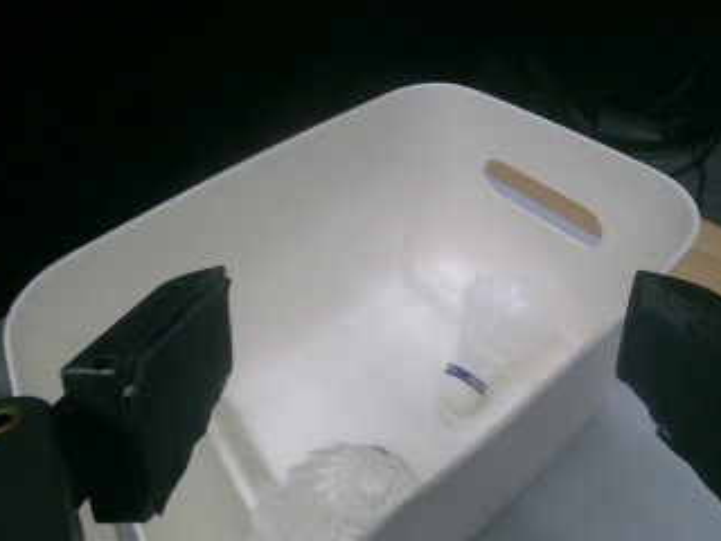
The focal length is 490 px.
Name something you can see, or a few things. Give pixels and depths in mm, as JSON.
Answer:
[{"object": "bin", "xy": [350, 125], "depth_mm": 282}]

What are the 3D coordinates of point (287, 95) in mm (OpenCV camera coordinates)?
(-179, -428, 1205)

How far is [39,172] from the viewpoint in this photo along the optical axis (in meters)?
1.015

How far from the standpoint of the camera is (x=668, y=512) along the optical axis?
0.248m

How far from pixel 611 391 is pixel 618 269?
0.071 m

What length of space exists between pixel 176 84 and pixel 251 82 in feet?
0.550

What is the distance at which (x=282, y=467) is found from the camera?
29.1 cm

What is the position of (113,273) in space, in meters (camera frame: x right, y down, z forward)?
(-0.121, 0.002, 0.244)

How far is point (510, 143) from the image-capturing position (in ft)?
0.898

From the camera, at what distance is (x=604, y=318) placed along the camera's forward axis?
0.273 m

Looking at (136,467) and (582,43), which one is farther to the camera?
(582,43)

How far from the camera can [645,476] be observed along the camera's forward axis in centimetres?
26.1

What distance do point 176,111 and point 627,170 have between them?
3.475ft

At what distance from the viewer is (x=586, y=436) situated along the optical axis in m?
0.281

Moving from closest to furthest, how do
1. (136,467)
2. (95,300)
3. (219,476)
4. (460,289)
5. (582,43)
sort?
(136,467) < (95,300) < (219,476) < (460,289) < (582,43)

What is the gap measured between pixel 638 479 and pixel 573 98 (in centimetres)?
135.0

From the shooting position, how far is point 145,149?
1100 millimetres

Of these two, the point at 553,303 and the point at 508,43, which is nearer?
the point at 553,303
